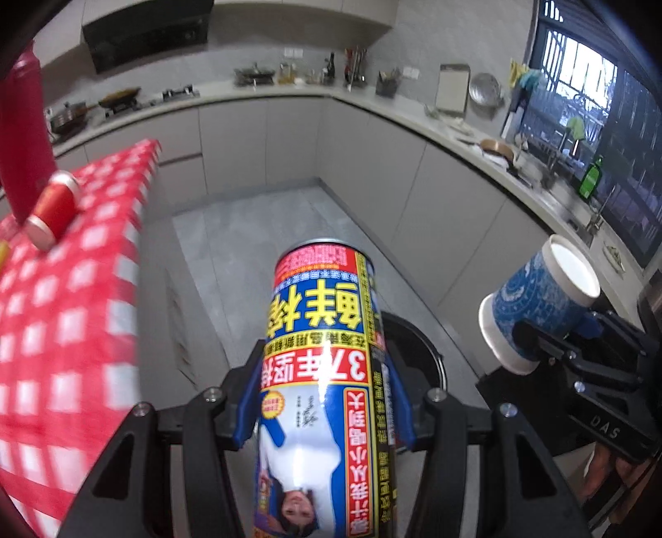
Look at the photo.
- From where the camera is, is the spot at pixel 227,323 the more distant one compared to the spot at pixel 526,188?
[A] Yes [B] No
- [A]
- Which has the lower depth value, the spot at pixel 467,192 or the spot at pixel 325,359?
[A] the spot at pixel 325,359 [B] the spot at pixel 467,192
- [A]
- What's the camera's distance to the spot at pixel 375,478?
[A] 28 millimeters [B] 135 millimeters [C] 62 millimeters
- [C]
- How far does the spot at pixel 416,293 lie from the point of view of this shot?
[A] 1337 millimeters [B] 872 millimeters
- [A]
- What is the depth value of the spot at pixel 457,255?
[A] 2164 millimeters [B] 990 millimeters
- [B]
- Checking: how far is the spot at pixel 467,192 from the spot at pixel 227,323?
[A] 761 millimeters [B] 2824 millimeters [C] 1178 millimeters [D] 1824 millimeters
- [C]
